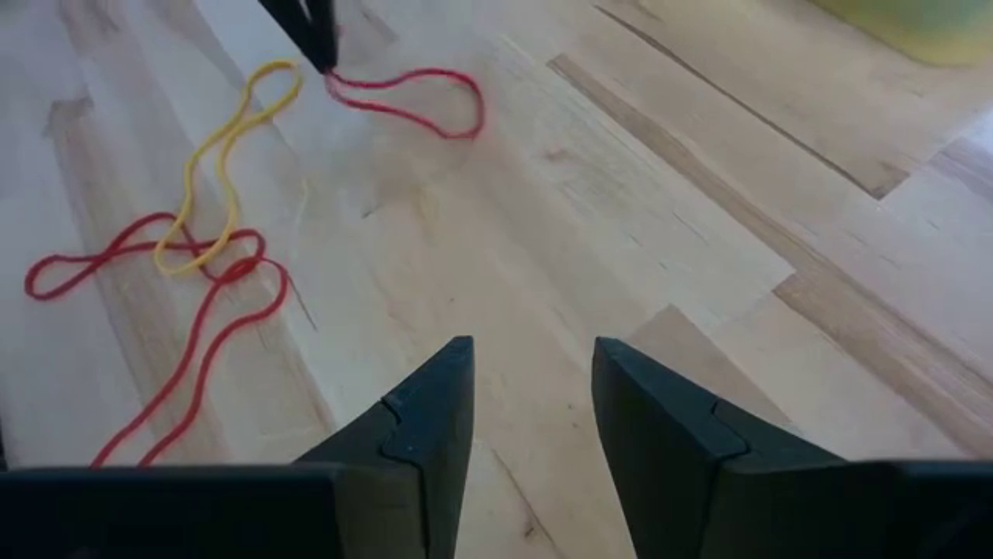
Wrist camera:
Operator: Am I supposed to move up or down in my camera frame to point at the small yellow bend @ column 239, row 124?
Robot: up
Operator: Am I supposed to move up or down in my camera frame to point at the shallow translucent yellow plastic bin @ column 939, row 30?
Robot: up
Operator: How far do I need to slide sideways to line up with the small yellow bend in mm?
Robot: left: 158mm
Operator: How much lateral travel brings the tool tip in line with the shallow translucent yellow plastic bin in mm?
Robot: right: 183mm
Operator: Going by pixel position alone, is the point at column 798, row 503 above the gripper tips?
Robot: no
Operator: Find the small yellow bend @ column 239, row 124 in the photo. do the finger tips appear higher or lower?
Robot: lower
